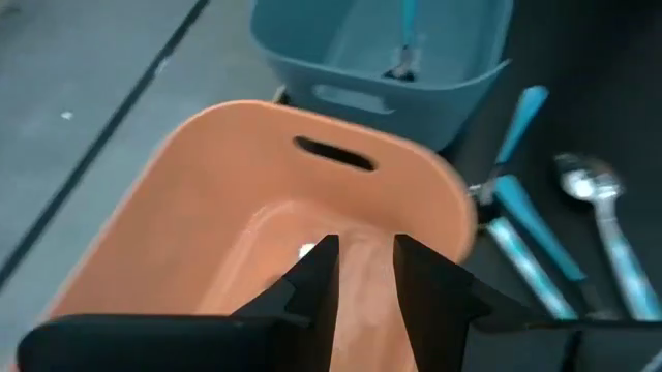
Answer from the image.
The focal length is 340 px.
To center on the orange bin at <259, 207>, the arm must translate left.
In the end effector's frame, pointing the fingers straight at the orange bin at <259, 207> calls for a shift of 7.7 cm to the left and 6.1 cm down.
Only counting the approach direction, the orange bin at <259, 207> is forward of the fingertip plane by 17.9 cm.
